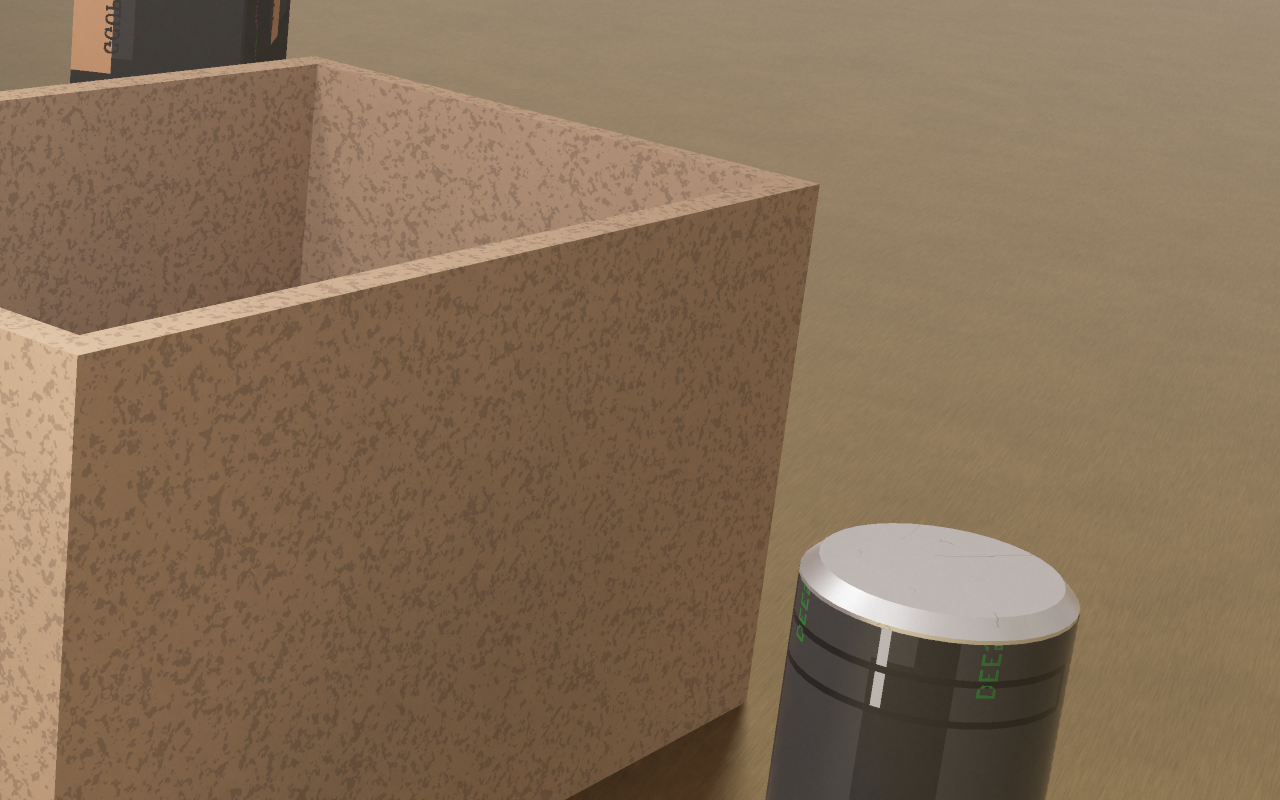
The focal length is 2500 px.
Question: What's the distance to the surface at (x=418, y=498) from the camera position in centimeters? Round it. Spell it out.
Answer: Sixty-two centimetres

Question: Which lies at a shorter distance from the camera: the surface at (x=501, y=663) or the surface at (x=161, y=172)?
Answer: The surface at (x=501, y=663)

Question: Can you measure the surface at (x=662, y=193) to the surface at (x=277, y=28) in centimeters? Round it. Spell it out.
Answer: Thirty-two centimetres

